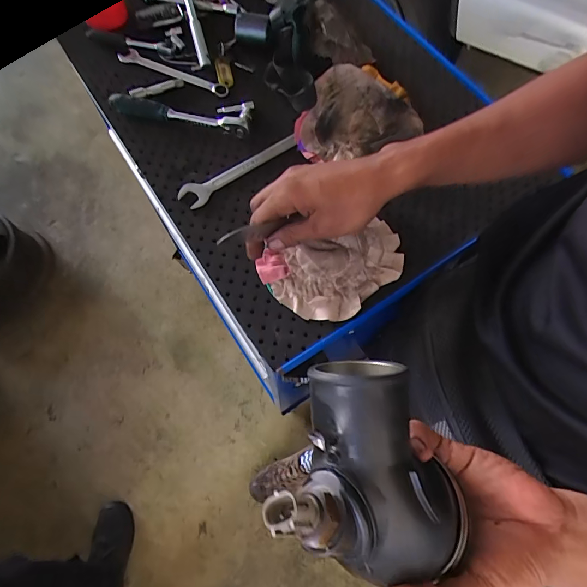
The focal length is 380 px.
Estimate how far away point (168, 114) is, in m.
0.499
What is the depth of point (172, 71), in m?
0.546
